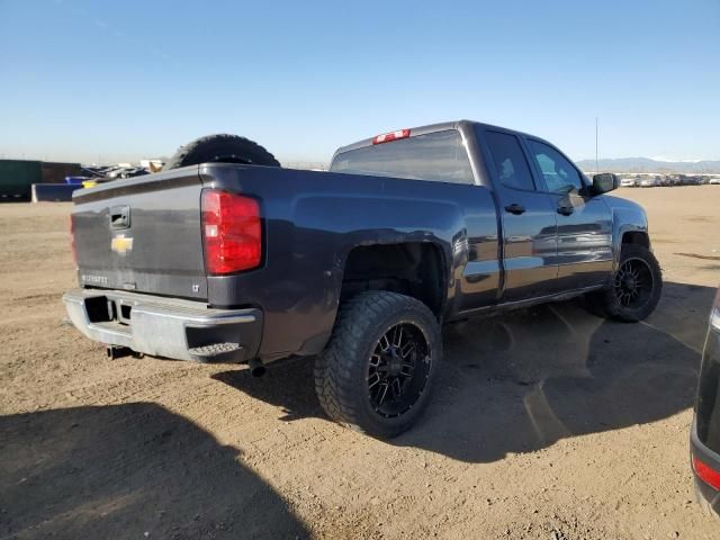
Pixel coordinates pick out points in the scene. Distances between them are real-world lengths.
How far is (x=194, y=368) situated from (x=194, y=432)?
1.07m

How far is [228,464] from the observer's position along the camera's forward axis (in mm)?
2811

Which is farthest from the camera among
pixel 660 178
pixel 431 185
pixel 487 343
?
pixel 660 178

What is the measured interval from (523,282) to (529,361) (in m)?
0.75

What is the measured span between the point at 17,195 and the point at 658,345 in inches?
1325

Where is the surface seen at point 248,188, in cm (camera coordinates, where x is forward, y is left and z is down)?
(250, 54, -39)

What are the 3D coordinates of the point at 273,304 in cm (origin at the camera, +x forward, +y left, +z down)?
(260, 43, 17)

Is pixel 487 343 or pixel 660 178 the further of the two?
pixel 660 178

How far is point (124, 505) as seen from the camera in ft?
7.98

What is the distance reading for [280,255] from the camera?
260 cm

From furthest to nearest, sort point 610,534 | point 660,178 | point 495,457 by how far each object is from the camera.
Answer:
point 660,178 > point 495,457 > point 610,534

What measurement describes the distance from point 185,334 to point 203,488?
0.78 meters

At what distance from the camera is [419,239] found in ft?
10.9

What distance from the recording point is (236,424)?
325cm

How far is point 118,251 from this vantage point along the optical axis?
123 inches

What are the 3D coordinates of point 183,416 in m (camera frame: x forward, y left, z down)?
(3.33, 1.13, 0.94)

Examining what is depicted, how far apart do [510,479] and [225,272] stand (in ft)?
5.93

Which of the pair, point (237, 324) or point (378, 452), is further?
point (378, 452)

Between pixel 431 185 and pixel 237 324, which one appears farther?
pixel 431 185

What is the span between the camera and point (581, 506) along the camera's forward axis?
2486 mm

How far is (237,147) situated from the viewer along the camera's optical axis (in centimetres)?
375

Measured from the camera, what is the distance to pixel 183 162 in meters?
3.55

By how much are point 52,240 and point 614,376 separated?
1214 cm
